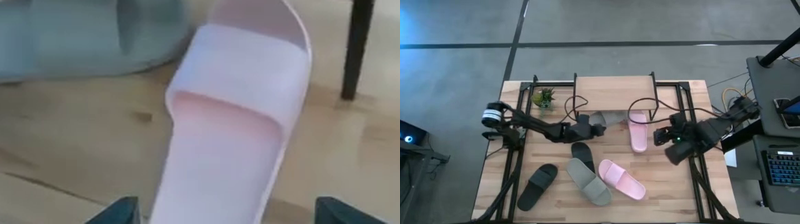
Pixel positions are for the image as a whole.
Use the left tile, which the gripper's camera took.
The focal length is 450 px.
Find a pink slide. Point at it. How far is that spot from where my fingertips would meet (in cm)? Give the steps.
Where the fingertips would meet: pixel (240, 219), depth ~ 10.9 cm
Pink slide: pixel (226, 149), depth ~ 34.4 cm
Forward = object depth - fingertip depth = 34.4 - 10.9 = 23.5 cm
Right of the fingertips ~ 1.2 cm
Down from the fingertips ~ -1.4 cm
Total distance = sqrt(forward**2 + right**2 + down**2) = sqrt(23.5**2 + 1.2**2 + (-1.4)**2) = 23.6 cm
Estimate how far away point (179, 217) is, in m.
0.34
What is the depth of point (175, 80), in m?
0.34
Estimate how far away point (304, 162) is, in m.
0.36
